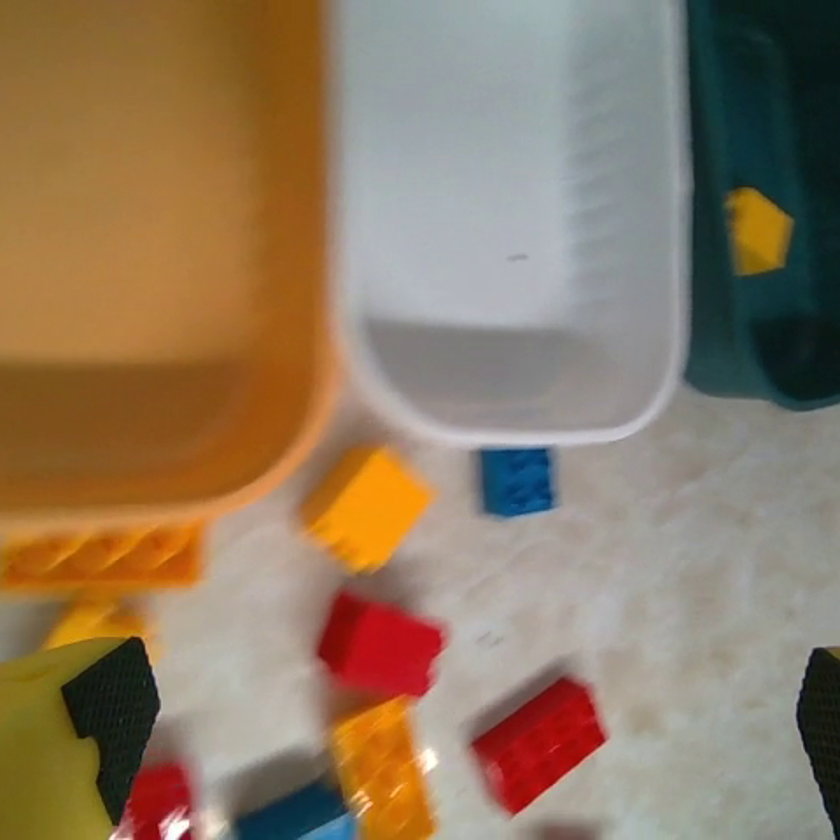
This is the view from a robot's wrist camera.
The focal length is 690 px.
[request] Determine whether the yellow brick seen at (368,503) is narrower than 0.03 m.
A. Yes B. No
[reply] B
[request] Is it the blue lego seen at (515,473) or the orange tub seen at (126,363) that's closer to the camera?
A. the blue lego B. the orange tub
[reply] B
